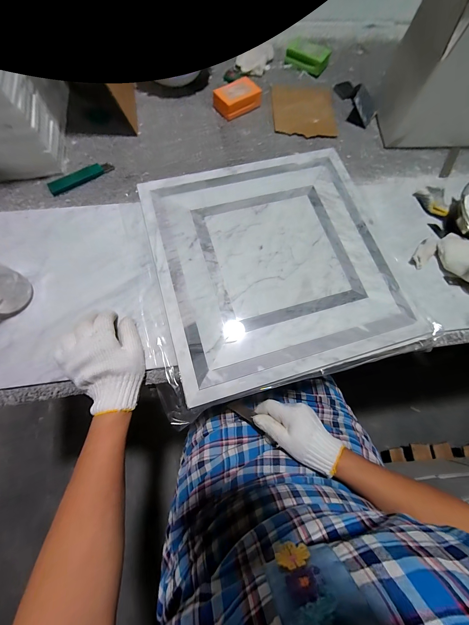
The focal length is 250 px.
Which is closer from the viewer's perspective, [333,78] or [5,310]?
[5,310]

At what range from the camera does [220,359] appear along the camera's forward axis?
1.180 ft

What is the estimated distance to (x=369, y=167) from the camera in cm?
53.1

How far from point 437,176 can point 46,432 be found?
1.628 m

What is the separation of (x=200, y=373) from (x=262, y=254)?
0.219 metres

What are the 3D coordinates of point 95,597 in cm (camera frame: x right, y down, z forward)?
(-12.0, 24.5, 21.2)

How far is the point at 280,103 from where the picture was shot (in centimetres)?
57.8

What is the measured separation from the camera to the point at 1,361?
0.355 meters

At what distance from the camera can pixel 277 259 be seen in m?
0.419

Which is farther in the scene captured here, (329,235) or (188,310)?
(329,235)

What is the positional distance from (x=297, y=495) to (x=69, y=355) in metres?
0.344

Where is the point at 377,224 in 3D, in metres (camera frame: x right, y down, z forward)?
(0.265, -0.164, 0.457)

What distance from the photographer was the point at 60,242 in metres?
0.423

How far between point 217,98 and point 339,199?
35.4 cm

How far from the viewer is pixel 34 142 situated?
418 millimetres

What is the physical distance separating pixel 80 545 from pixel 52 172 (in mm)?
583

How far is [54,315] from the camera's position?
37.9 centimetres

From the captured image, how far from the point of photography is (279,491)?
12.55 inches

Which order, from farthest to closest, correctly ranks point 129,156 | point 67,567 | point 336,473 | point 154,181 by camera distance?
point 129,156, point 154,181, point 336,473, point 67,567

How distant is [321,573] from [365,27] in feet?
3.895

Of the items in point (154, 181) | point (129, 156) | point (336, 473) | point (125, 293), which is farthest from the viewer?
point (129, 156)

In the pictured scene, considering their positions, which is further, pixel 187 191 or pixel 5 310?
pixel 187 191

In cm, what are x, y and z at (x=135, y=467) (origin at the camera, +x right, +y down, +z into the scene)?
(-41.7, 65.6, 104.3)
